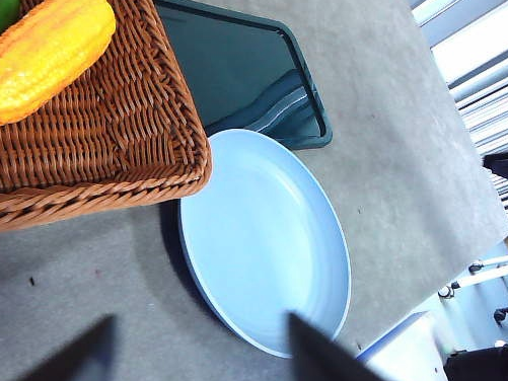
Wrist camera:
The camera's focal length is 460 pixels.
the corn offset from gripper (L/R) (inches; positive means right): -3.4
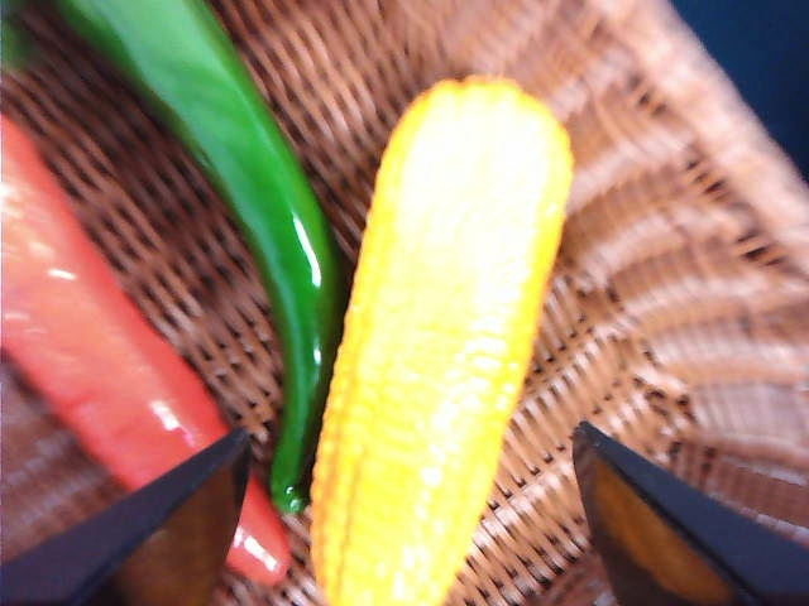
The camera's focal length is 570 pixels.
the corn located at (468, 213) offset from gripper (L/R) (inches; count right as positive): 0.4
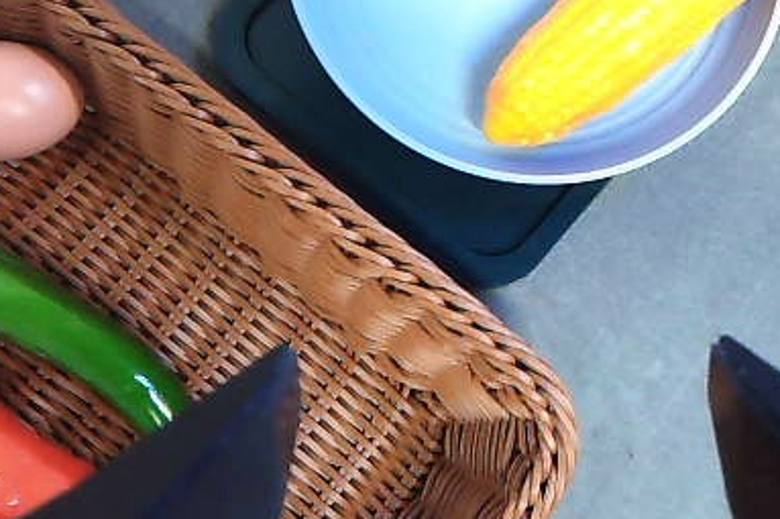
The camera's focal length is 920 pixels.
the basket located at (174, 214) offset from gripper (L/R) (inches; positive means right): -5.1
